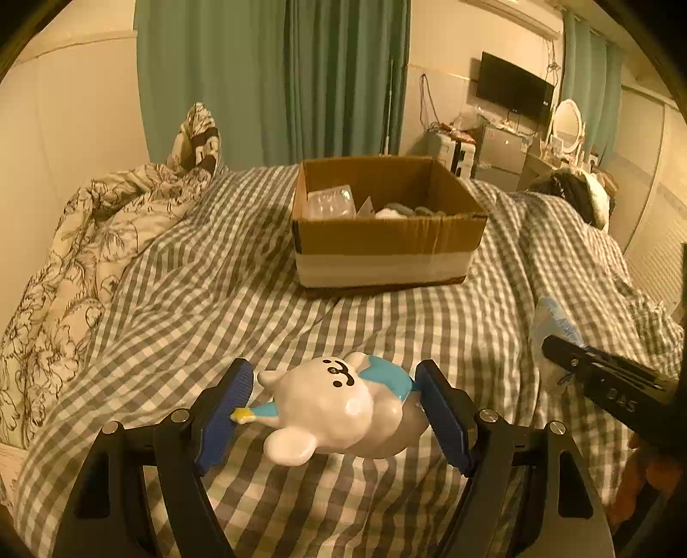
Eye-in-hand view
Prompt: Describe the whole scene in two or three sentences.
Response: A black gripper holds a glossy white animal figurine with blue parts above a bed covered in checked fabric. An open cardboard box with some items inside sits on the bed, and a flower-patterned cover is bunched up on the left. Behind the bed are green curtains, a wall-mounted screen and a cluttered corner with a round white mirror.

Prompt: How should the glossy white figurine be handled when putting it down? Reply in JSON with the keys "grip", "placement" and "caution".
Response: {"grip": "hold it gently but firmly around the body, since the glossy surface may be slippery", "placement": "lower it slowly onto a soft, clear spot and let go only once it is supported", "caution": "avoid squeezing hard or knocking the parts that stick out"}

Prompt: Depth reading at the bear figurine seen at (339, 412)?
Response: 8.6 cm.

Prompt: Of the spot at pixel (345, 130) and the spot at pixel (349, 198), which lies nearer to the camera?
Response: The spot at pixel (349, 198).

